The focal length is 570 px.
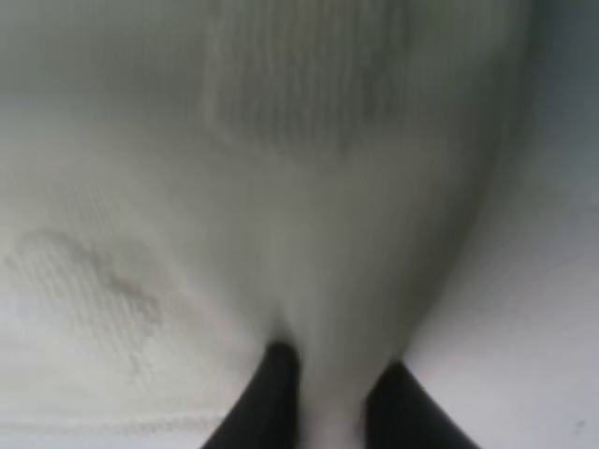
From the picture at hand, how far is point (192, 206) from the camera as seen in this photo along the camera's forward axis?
101 mm

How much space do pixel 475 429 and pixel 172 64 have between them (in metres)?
0.09

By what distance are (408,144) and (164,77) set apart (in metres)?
0.04

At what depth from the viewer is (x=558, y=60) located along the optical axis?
0.278 feet

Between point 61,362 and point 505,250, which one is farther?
point 61,362

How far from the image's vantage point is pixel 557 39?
8.4cm

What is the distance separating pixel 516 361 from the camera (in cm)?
10.9

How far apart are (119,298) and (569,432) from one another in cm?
9.3

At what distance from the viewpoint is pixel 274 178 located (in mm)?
97

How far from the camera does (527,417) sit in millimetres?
114

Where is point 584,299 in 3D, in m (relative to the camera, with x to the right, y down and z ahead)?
(0.050, 0.014, 0.102)

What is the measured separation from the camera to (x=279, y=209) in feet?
0.33

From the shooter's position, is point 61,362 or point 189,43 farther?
point 61,362

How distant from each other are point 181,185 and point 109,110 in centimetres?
1.7

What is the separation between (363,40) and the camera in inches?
3.33

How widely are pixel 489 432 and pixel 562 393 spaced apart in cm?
1.7

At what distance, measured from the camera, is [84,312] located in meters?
0.11

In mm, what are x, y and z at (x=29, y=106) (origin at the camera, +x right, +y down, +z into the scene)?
(-44, -19, 94)

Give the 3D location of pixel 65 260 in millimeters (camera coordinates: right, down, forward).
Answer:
(-44, 7, 108)

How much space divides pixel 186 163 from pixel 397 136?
3.6cm

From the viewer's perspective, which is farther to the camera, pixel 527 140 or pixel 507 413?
pixel 507 413
